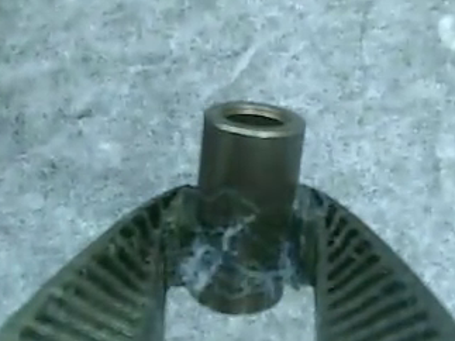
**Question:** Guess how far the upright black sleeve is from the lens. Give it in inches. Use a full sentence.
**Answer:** By my estimate, the upright black sleeve is 4 inches from the camera.

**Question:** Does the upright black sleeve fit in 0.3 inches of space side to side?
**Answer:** No

